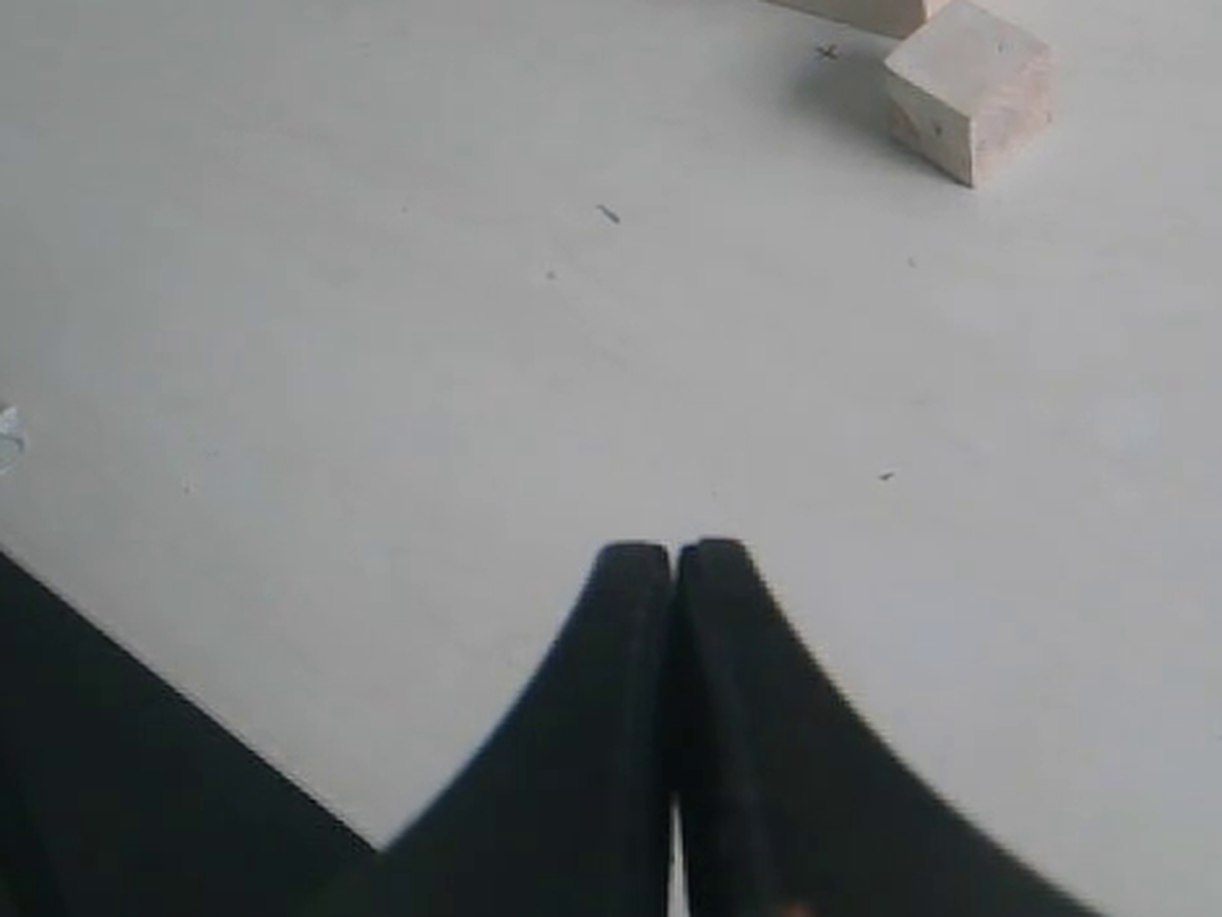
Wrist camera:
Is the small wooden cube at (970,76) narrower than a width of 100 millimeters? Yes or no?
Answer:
Yes.
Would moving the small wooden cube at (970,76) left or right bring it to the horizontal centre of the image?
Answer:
Left.
